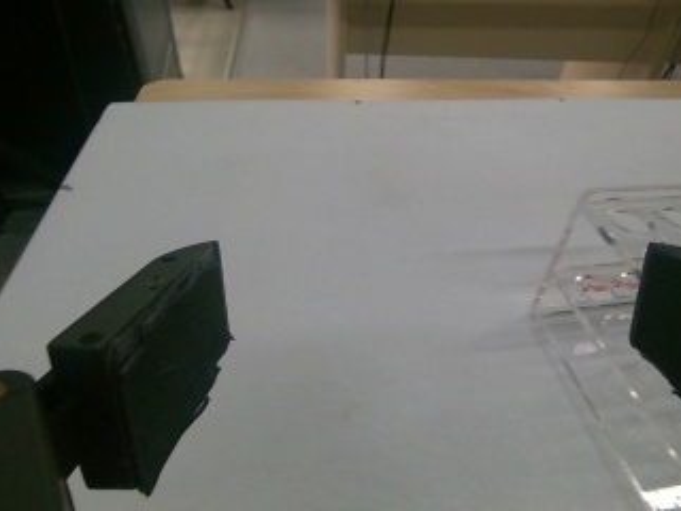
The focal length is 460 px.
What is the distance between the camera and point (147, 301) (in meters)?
0.071

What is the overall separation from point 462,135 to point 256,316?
0.773 ft

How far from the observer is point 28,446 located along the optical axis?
0.172ft

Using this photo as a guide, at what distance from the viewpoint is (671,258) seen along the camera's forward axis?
0.272 feet

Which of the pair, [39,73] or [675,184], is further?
[39,73]

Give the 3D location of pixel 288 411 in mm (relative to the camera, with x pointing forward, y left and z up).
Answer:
(185, 20, -62)

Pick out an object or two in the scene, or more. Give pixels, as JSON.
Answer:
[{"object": "clear acrylic tube rack", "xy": [609, 284]}]

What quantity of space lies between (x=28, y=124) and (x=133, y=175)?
1.118 meters

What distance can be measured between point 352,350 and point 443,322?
0.047 metres

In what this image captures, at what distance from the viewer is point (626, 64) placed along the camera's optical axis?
153.9 centimetres

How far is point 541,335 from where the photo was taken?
0.701 feet

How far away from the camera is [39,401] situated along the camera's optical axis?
0.061m

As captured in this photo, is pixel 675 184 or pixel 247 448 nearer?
pixel 247 448

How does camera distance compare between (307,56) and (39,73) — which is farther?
(307,56)

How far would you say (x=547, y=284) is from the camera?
0.215 meters

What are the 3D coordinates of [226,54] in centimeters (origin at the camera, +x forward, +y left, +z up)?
(244.0, 58.3, 104.0)

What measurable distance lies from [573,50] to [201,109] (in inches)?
61.45

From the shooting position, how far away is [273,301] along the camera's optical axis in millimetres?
229
